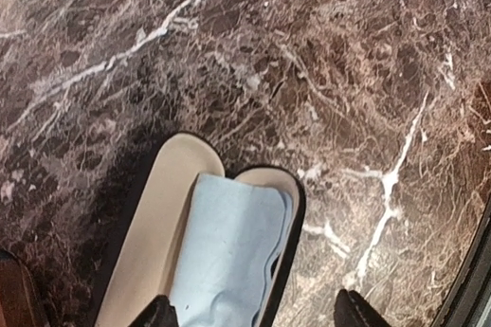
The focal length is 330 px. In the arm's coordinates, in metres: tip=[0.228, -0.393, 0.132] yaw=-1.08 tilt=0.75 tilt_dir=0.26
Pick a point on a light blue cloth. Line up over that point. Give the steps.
Light blue cloth: at (237, 229)
Spot straight below the gripper: (221, 273)
Error right in the picture ≈ 0.010 m
Error up in the picture ≈ 0.027 m
Picture right, in the arm's axes = (cos(yaw), sin(yaw)) = (cos(-1.08), sin(-1.08)) = (0.471, -0.882)
Picture up, in the arm's axes = (-sin(yaw), cos(yaw)) = (0.882, 0.471)
Move = error right * picture right + error up * picture up = 0.010 * (0.471, -0.882) + 0.027 * (0.882, 0.471) = (0.029, 0.004) m
Goal = tip + move = (0.228, -0.393) + (0.029, 0.004) = (0.257, -0.389) m
Length of the move = sqrt(0.029^2 + 0.004^2) = 0.029 m
Lined up before the move (within 0.02 m)? 0.029 >= 0.02, so no
